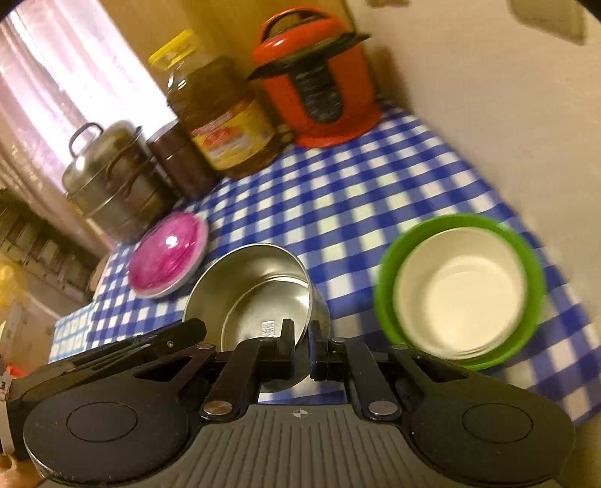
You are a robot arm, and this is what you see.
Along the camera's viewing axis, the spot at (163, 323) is 44.3 cm out.
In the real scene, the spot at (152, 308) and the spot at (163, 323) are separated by 5.8 cm, point to point.
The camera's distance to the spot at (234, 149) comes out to 54.0 cm.
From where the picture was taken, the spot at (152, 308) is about 47.8 cm away.
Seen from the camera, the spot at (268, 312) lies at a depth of 20.4 cm.
